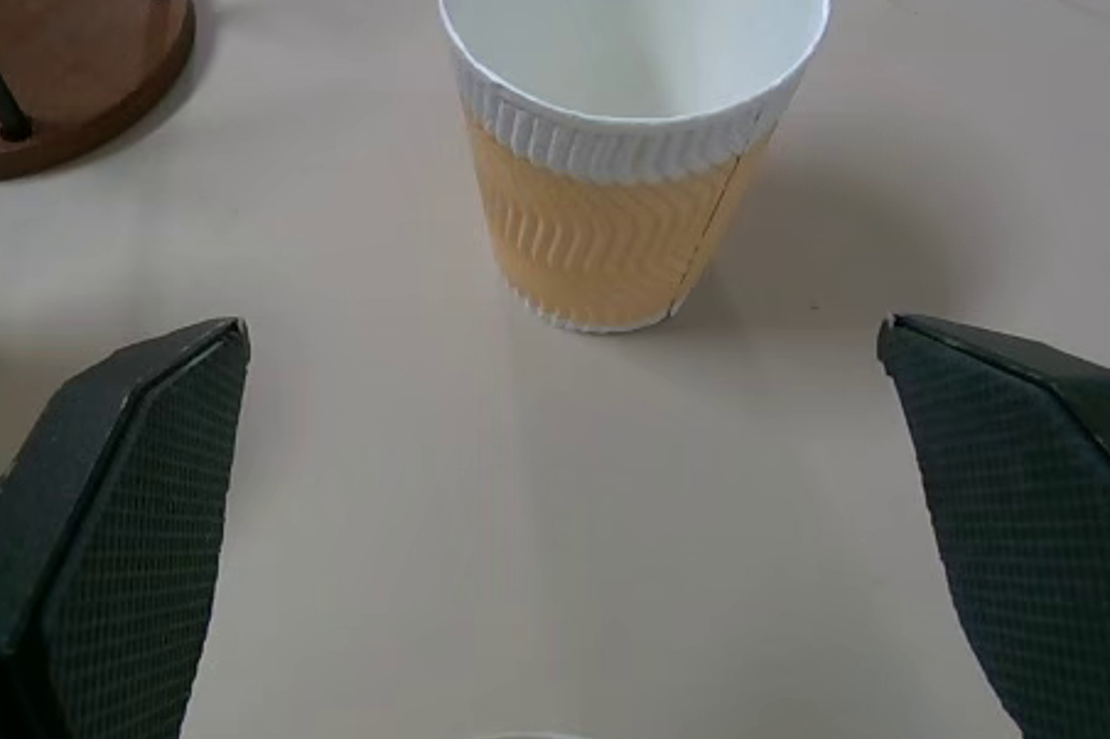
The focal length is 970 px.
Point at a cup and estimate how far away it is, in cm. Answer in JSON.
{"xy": [634, 13], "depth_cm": 21.6}
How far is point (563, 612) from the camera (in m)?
0.196
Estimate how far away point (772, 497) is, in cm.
20.7
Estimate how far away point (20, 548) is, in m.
0.061
